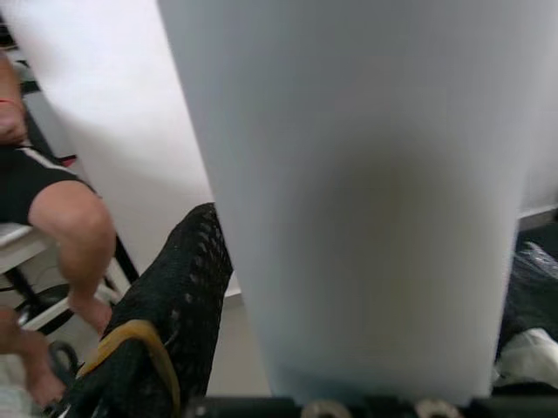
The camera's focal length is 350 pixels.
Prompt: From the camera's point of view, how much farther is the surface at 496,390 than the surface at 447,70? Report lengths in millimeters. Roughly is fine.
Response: 21

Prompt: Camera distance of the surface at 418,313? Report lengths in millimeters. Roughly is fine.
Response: 60

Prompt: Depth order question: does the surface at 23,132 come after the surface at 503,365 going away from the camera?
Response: yes

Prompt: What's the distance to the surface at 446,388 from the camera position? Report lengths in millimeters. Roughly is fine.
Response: 63

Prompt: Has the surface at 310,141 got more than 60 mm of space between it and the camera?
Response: no

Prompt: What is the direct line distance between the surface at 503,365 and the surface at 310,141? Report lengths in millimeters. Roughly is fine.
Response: 55

